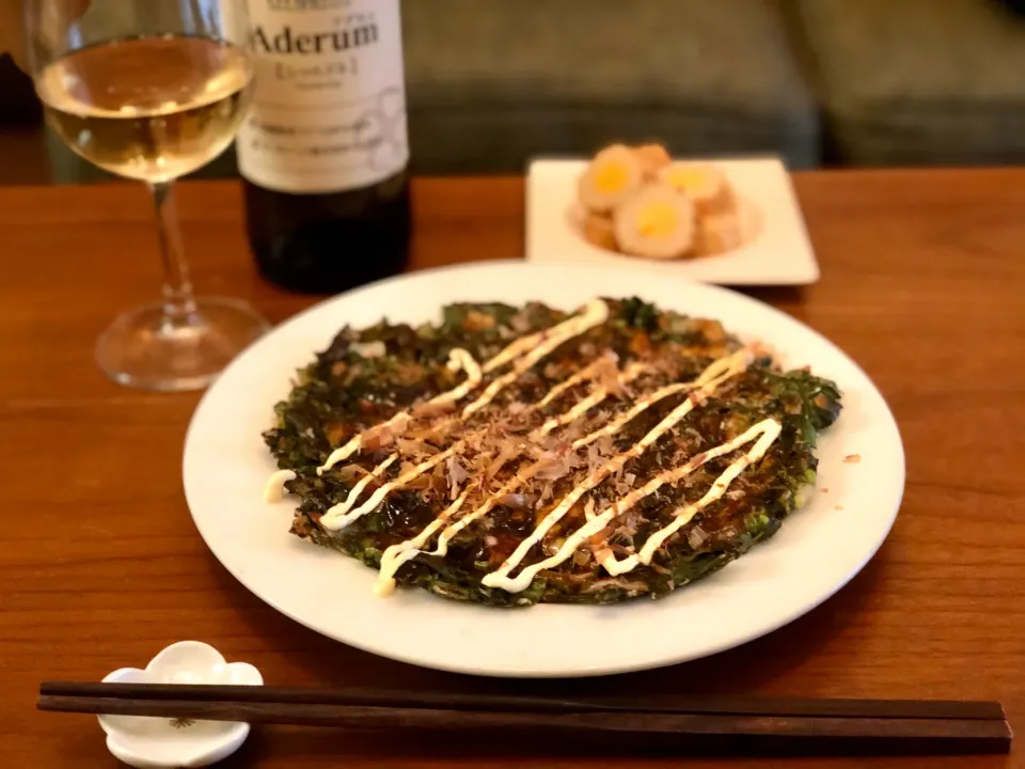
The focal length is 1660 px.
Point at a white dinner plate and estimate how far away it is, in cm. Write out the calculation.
Position in the image: (536, 630)
Opposite edges: (189, 486), (894, 507)
Size in the image = √((894 - 189)² + (507 - 486)²) = 705 px
Actual size ≈ 22.2 cm
Distance from the camera = focal length · actual size / size in the image = 1660 · 22.2 / 705 = 52.3 cm
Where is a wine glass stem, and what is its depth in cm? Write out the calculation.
Position in the image: (173, 259)
Opposite edges: (161, 182), (183, 325)
Size in the image = √((183 - 161)² + (325 - 182)²) = 145 px
Actual size ≈ 5.9 cm
Distance from the camera = focal length · actual size / size in the image = 1660 · 5.9 / 145 = 67.5 cm
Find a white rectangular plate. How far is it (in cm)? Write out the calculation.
Position in the image: (729, 268)
Opposite edges: (526, 215), (806, 236)
Size in the image = √((806 - 526)² + (236 - 215)²) = 281 px
Actual size ≈ 12.5 cm
Distance from the camera = focal length · actual size / size in the image = 1660 · 12.5 / 281 = 73.8 cm
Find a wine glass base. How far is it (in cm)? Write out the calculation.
Position in the image: (177, 344)
Opposite edges: (96, 361), (267, 325)
Size in the image = √((267 - 96)² + (361 - 325)²) = 175 px
Actual size ≈ 7.0 cm
Distance from the camera = focal length · actual size / size in the image = 1660 · 7.0 / 175 = 66.4 cm
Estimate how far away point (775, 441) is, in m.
0.554
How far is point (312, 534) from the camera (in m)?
0.521
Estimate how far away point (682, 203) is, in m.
0.719
